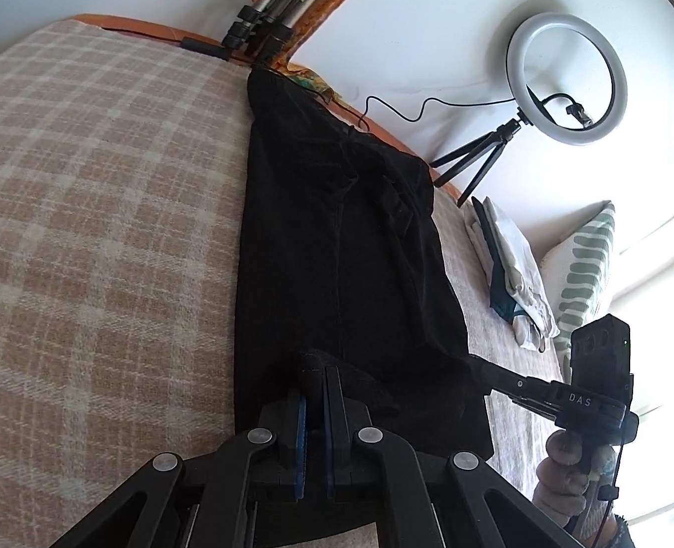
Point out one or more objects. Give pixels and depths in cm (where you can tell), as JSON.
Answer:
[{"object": "green-striped white pillow", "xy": [585, 264]}, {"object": "small black tripod", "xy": [508, 130], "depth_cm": 43.5}, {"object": "long black fabric garment", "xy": [336, 244], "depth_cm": 22.4}]

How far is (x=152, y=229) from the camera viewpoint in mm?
146

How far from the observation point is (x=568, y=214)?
2.388ft

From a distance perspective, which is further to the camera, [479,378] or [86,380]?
[479,378]

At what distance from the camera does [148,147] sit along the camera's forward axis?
16.8 cm

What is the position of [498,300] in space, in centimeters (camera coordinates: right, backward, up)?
(22.8, -38.8, -3.4)

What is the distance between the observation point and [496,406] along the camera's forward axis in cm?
29.7

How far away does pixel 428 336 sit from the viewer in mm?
233

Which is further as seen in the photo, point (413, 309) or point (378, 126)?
point (378, 126)

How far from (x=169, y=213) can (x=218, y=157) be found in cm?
7.1

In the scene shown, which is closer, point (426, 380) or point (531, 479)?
point (426, 380)

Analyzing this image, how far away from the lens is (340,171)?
245mm

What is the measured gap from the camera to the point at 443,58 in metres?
0.379

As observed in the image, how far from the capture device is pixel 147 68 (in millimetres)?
203

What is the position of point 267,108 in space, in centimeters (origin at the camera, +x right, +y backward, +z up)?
(-6.1, -24.9, 15.4)

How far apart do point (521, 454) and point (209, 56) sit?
628mm

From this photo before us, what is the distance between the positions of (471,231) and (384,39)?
34.1 cm

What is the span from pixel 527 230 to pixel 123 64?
3.249 ft
